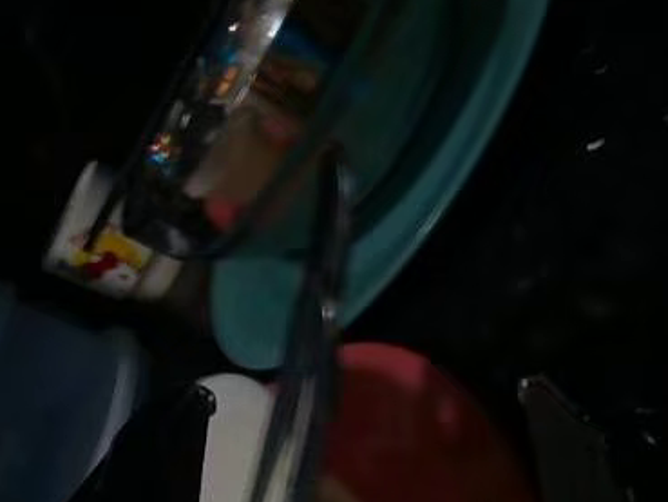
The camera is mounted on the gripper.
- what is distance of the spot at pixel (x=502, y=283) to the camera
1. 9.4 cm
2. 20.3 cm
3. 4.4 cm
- 2. 20.3 cm
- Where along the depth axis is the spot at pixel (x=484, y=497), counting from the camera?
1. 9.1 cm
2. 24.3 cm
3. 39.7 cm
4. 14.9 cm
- 4. 14.9 cm
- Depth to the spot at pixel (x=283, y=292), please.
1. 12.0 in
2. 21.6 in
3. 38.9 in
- 1. 12.0 in
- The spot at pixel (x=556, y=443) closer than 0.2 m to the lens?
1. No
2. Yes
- 2. Yes
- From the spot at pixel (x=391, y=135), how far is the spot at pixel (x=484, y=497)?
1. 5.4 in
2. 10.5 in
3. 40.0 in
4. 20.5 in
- 1. 5.4 in
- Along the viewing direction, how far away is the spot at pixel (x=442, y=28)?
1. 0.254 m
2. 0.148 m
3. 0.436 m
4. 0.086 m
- 1. 0.254 m
